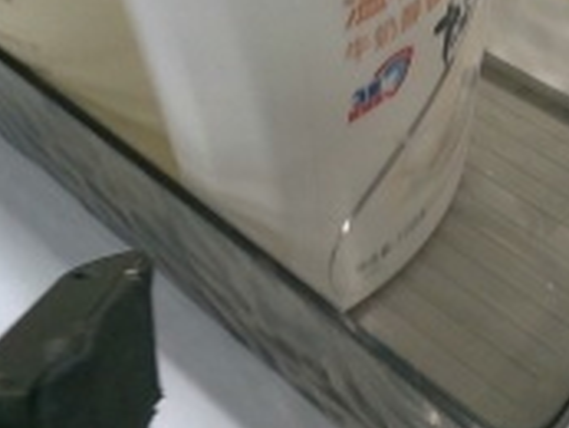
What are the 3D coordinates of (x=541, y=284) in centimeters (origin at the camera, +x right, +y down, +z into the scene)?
(8.1, 2.2, 21.9)

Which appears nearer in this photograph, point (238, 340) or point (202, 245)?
point (202, 245)

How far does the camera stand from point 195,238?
6.93 inches

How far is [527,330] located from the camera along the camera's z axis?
0.691ft

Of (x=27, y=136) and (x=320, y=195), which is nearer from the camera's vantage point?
(x=320, y=195)

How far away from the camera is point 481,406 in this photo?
199 millimetres

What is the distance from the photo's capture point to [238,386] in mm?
212

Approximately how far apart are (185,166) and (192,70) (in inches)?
1.33

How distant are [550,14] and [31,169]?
7.59 inches

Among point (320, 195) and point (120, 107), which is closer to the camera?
point (320, 195)

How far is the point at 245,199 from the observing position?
160 millimetres

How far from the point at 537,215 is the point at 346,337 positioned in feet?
0.403

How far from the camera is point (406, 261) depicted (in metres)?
0.221

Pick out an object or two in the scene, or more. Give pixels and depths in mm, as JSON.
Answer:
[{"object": "white bottle", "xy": [300, 21], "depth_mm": 123}]

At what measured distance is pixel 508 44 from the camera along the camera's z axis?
10.49 inches

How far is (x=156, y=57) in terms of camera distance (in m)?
0.138

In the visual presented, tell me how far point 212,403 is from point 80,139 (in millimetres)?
83

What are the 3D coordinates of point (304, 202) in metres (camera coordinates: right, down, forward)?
(0.005, -0.002, 0.160)
